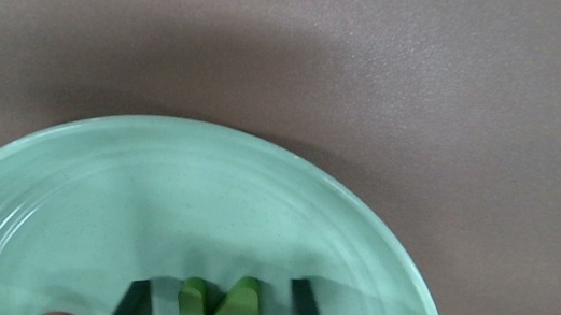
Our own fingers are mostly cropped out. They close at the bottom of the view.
The glossy mint-green plate near (88, 206), left or right of the fingertips, and how much? Spell it out.
two inches to the left

How far does the glossy mint-green plate near (88, 206) lie from the point of view of this shot? Spell it out.
six inches

